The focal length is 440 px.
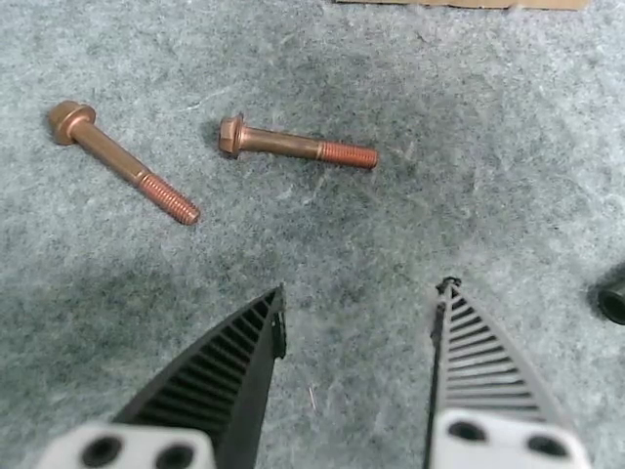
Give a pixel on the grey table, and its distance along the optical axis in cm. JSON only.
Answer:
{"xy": [508, 117], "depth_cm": 23.6}

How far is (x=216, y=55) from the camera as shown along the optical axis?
0.226m

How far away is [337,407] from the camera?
0.182 metres

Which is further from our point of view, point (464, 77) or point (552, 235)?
point (464, 77)

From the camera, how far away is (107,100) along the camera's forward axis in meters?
0.212

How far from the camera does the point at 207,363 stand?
0.328 feet

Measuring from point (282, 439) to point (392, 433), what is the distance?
4.5cm

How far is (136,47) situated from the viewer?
0.730 feet

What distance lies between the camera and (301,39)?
0.236 meters

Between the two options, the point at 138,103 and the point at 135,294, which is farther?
the point at 138,103

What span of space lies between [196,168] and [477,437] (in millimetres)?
167

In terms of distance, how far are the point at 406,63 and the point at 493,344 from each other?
0.183 m

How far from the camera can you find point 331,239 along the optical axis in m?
0.204

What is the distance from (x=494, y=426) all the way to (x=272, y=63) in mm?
201

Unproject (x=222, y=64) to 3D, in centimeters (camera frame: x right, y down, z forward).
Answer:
(-4.6, -8.6, 22.5)

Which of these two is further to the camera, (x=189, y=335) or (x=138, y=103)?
(x=138, y=103)

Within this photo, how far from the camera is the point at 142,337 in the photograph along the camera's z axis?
0.595 feet

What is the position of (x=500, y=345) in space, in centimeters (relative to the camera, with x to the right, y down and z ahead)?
(4.1, 2.5, 9.7)
